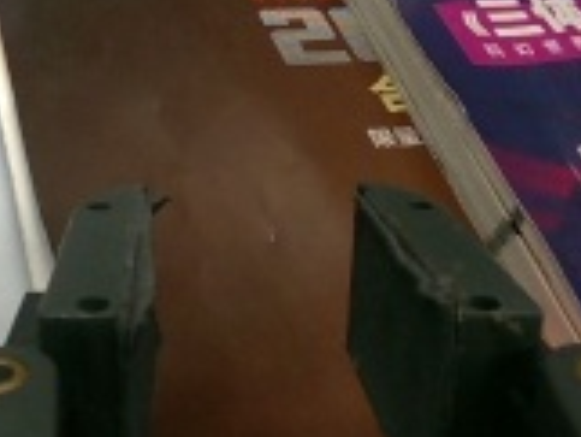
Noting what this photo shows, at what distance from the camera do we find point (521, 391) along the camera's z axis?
0.254 feet

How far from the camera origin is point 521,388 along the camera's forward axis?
7.7 cm

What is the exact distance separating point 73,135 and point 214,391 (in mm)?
62

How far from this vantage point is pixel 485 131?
6.87 inches

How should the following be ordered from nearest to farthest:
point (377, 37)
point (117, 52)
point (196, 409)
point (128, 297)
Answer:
point (128, 297)
point (196, 409)
point (117, 52)
point (377, 37)

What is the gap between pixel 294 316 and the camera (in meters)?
0.143

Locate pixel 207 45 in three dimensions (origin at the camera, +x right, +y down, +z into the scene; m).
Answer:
(-0.020, -0.042, 0.188)

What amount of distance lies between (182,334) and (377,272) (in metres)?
0.050

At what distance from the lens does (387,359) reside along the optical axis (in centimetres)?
9.3

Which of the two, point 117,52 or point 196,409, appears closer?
point 196,409

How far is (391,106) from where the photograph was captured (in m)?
0.190

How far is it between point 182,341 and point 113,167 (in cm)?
4.1

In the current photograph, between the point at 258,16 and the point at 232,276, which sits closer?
the point at 232,276

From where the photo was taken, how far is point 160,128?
165mm

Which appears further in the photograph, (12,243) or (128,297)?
(12,243)

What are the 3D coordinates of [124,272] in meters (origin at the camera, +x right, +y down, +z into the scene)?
(-0.017, 0.006, 0.080)

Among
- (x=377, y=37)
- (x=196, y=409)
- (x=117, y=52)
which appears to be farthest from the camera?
(x=377, y=37)

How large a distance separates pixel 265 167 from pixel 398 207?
7.0 cm

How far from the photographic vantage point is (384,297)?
0.094 meters

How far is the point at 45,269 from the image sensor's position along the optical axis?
0.448 feet

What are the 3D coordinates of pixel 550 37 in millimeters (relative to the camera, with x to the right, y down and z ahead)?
(66, -47, 211)

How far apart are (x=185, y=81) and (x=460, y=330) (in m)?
0.117
